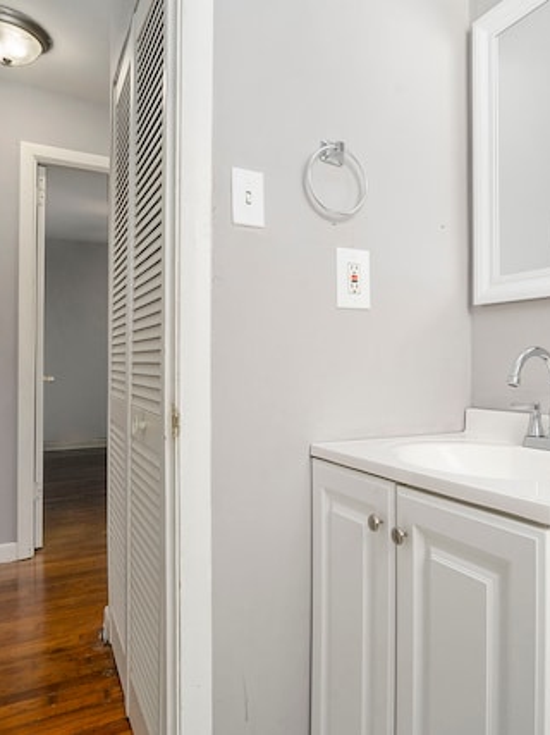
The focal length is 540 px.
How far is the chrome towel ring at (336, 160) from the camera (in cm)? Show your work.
Edges: (334, 140), (334, 222)
Real span ~ 19.2 cm
Span in pixels = 222 - 140 = 82 px
Distance from the camera = focal length * real span / span in pixels = 540 * 19.2 / 82 = 126.4 cm
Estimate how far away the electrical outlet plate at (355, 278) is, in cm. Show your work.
Edges: (352, 248), (352, 309)
Real span ~ 14.7 cm
Span in pixels = 309 - 248 = 61 px
Distance from the camera = focal length * real span / span in pixels = 540 * 14.7 / 61 = 130.1 cm
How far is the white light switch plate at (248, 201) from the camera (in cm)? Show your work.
Edges: (248, 169), (248, 226)
Real span ~ 12.4 cm
Span in pixels = 226 - 169 = 57 px
Distance from the camera = focal length * real span / span in pixels = 540 * 12.4 / 57 = 117.5 cm
